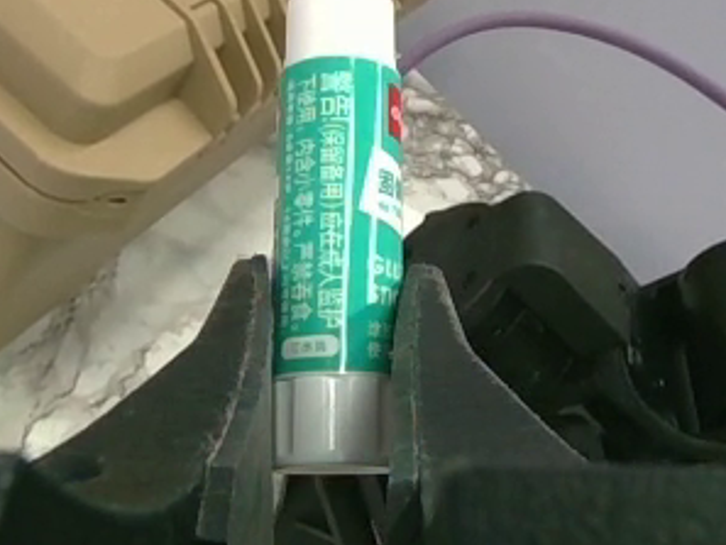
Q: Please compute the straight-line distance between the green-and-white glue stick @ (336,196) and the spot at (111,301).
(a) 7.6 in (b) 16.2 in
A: b
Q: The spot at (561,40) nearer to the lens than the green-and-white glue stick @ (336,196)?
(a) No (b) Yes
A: a
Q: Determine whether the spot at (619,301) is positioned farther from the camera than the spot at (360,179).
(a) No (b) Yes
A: b
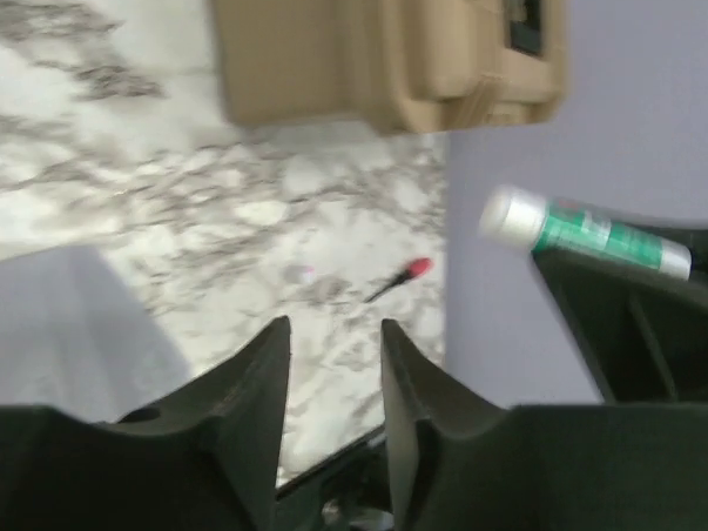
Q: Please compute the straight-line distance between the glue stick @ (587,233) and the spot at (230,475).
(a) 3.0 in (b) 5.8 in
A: b
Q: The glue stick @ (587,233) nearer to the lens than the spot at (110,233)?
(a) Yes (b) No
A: a
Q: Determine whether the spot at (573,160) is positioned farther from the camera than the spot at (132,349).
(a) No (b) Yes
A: b
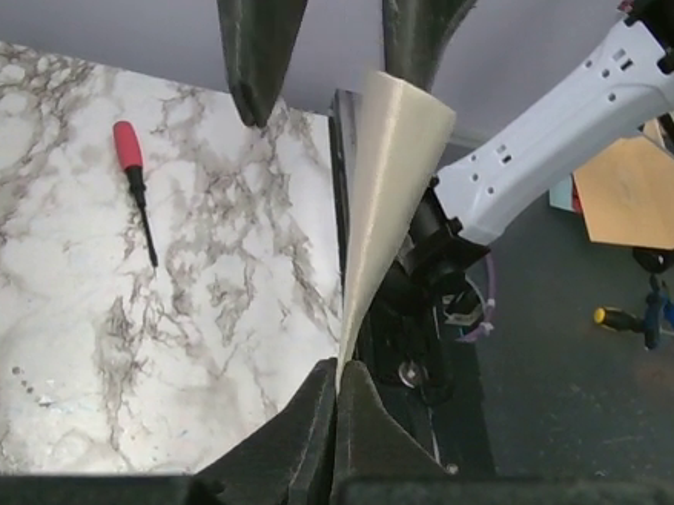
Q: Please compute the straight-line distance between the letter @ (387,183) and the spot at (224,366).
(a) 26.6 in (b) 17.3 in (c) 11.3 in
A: b
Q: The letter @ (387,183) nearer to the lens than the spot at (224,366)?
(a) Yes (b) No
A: a
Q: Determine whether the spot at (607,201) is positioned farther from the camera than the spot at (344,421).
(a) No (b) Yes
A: b
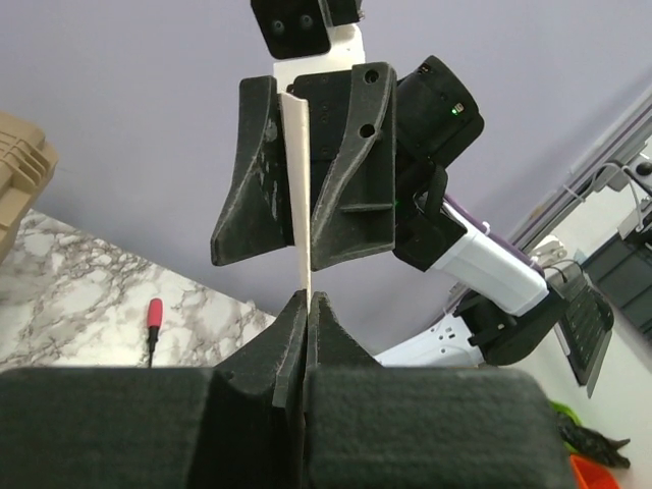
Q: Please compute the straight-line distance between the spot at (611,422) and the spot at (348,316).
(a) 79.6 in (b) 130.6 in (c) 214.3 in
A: a
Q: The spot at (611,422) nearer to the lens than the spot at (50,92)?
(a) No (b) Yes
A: a
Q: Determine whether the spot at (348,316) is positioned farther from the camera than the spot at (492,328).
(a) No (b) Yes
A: b
